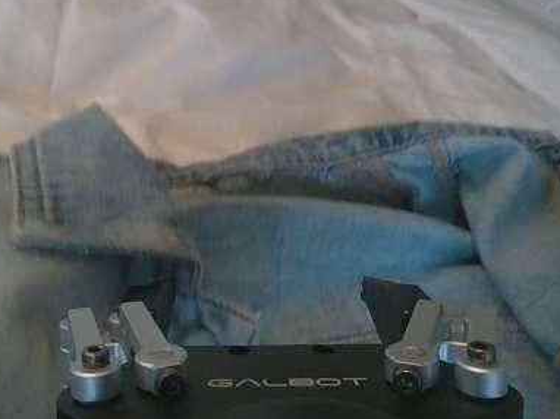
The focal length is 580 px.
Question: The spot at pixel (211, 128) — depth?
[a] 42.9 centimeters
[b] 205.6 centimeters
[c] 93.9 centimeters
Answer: [a] 42.9 centimeters

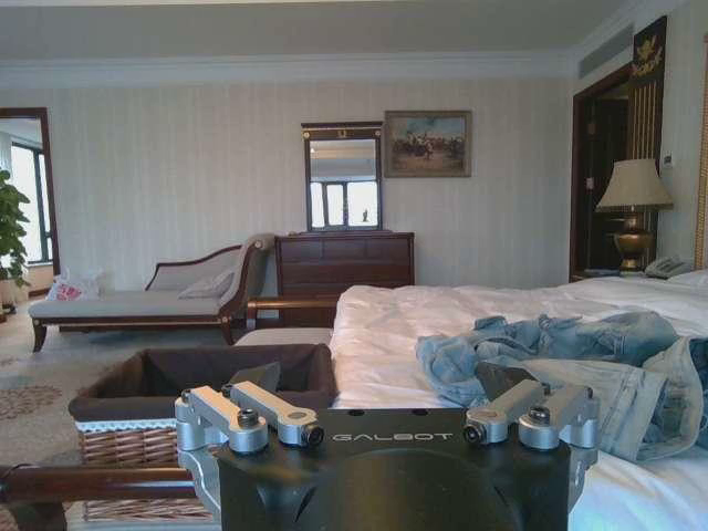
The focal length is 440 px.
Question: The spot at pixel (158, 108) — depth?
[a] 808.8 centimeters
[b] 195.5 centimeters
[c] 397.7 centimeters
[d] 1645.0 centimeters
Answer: [c] 397.7 centimeters

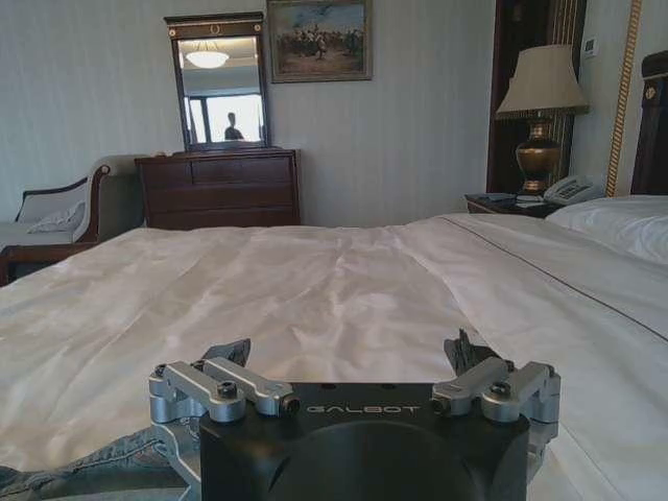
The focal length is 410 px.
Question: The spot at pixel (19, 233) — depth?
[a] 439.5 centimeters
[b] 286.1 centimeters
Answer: [b] 286.1 centimeters

